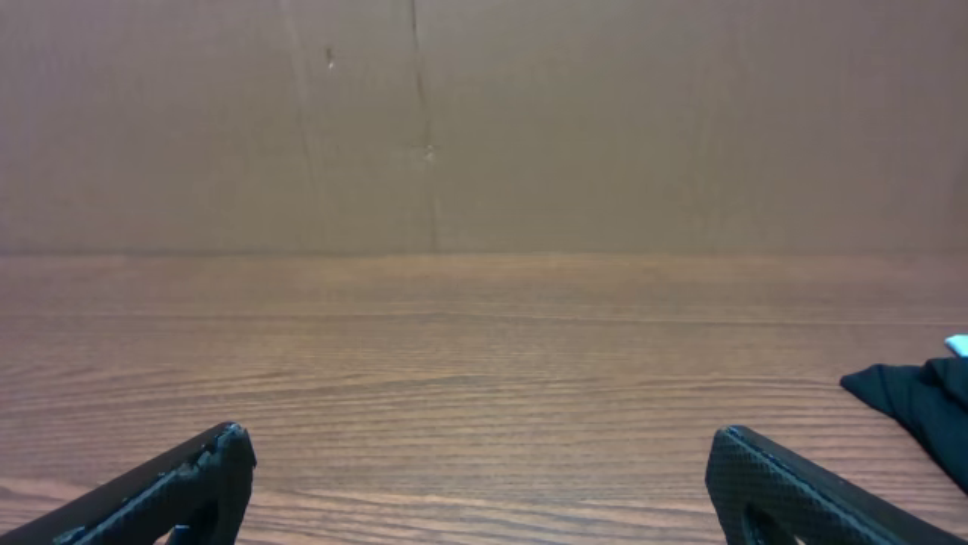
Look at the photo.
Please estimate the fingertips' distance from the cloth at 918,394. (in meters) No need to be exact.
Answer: approximately 0.39 meters
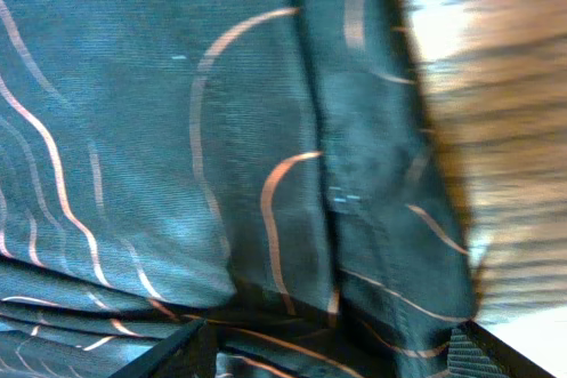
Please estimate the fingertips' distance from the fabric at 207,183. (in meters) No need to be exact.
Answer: approximately 0.05 meters
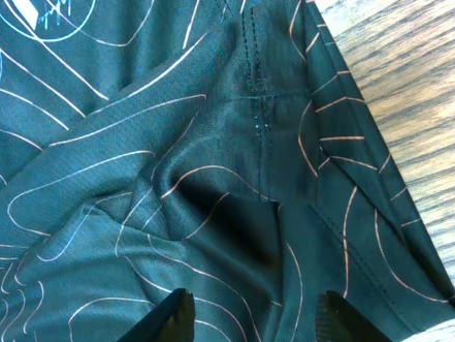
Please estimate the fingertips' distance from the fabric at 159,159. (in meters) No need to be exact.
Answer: approximately 0.07 meters
